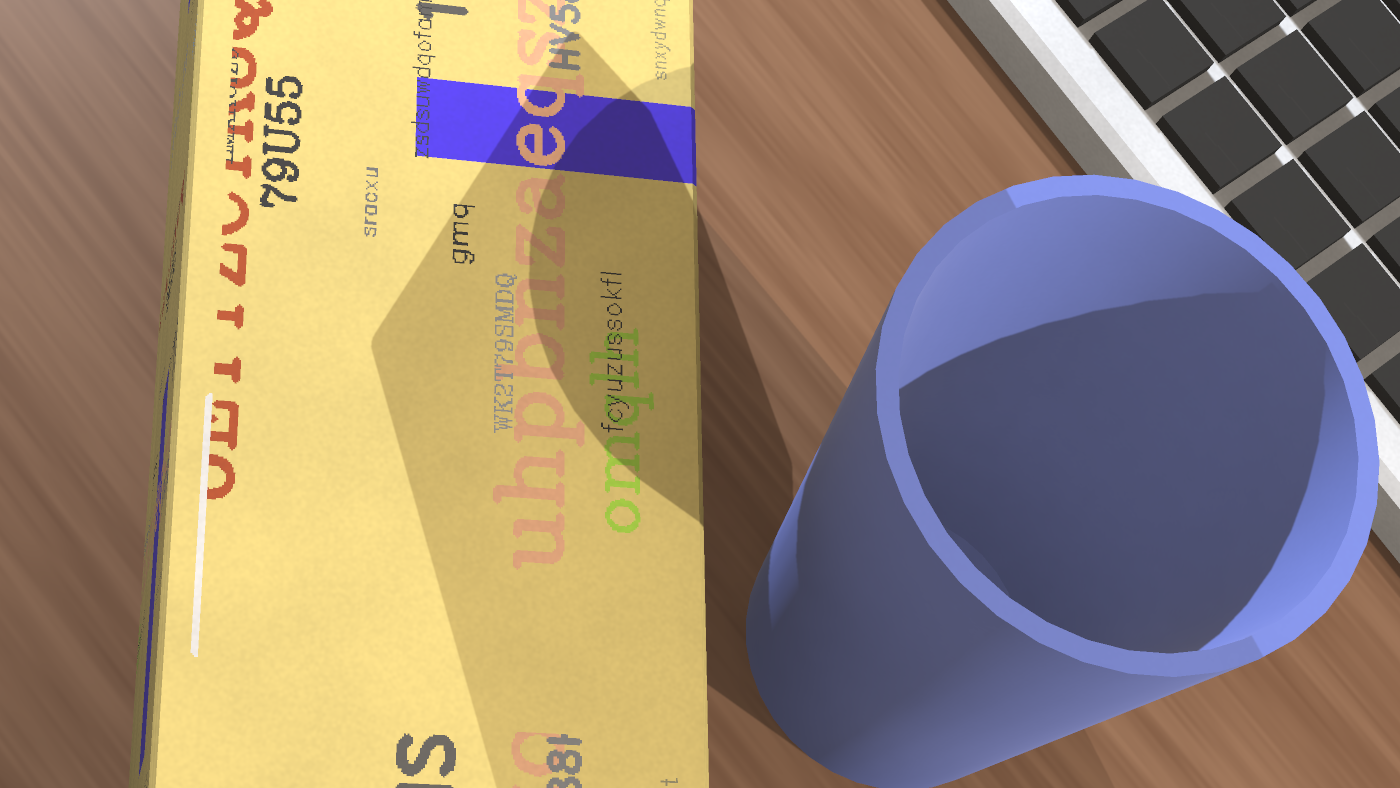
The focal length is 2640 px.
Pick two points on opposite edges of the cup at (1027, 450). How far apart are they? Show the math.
True size ≈ 6.7 cm
Edges: (939, 230), (1130, 709)
Size in the image = √((1130 − 939)² + (709 − 230)²) = 516 px
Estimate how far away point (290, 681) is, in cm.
33.5
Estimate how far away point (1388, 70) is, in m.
0.475
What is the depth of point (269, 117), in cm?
36.5
